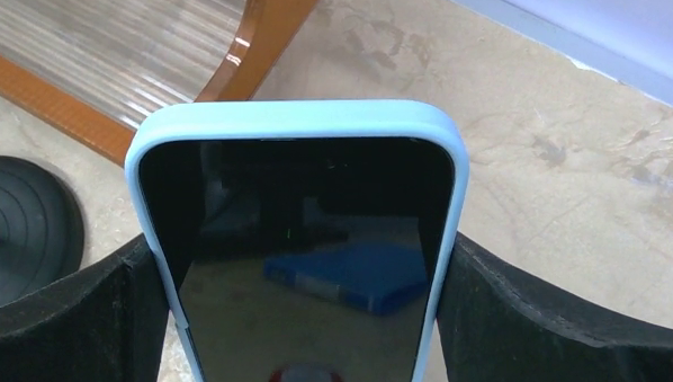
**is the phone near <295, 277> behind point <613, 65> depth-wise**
No

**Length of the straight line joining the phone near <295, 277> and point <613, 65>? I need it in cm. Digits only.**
30.1

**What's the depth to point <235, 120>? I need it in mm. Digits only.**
100

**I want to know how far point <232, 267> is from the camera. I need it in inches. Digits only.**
4.9

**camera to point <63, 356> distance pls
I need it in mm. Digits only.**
75

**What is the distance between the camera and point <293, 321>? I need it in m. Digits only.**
0.137

